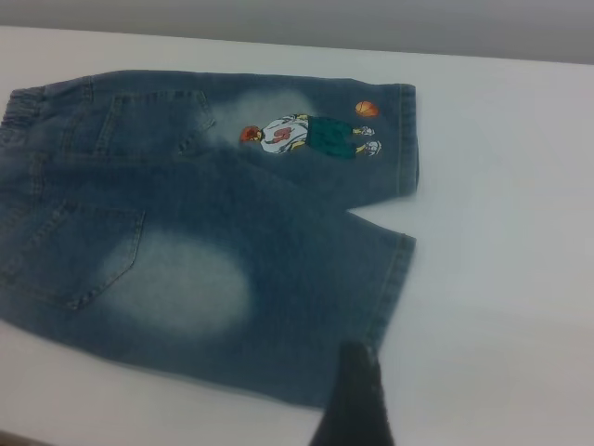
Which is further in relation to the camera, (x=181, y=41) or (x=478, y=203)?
(x=181, y=41)

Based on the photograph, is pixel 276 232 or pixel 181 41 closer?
pixel 276 232

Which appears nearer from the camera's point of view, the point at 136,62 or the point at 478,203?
the point at 478,203

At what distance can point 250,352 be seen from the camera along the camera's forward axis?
45.9 cm

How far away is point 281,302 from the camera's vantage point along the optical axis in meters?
0.483

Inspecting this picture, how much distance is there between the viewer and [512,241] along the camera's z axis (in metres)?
0.507

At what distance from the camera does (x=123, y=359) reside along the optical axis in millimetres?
468

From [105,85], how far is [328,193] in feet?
1.137

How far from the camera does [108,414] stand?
1.462ft

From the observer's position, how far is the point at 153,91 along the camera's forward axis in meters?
0.702

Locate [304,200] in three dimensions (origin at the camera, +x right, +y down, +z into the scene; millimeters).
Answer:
(12, -27, 555)

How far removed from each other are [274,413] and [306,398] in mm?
27

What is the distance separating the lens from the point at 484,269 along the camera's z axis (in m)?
0.490

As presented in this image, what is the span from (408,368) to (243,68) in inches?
18.14

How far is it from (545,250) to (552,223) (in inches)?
1.30

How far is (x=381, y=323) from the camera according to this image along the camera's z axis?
0.466 metres

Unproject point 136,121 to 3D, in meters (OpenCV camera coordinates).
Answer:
(-0.182, -0.125, 0.666)

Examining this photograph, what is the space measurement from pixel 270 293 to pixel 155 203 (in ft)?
0.535

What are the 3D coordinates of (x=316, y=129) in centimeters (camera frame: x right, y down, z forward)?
(2.7, -10.9, 62.7)

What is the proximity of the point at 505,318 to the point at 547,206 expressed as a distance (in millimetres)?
132

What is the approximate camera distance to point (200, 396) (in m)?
0.446
